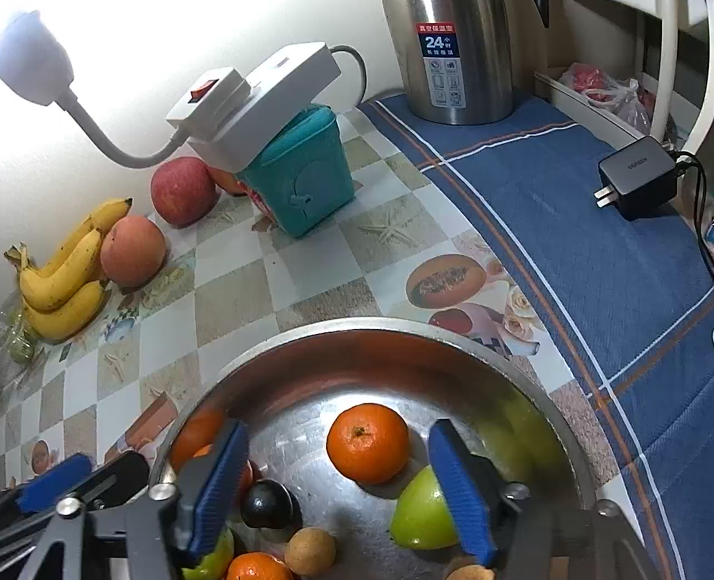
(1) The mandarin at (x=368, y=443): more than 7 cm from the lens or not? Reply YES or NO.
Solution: YES
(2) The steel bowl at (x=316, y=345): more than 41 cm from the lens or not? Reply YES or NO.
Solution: NO
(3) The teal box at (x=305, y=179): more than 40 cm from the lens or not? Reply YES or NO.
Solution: NO
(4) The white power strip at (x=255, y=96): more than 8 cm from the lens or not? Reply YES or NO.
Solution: YES
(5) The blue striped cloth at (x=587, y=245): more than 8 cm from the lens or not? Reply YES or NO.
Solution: YES
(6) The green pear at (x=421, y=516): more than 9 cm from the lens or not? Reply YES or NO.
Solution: YES
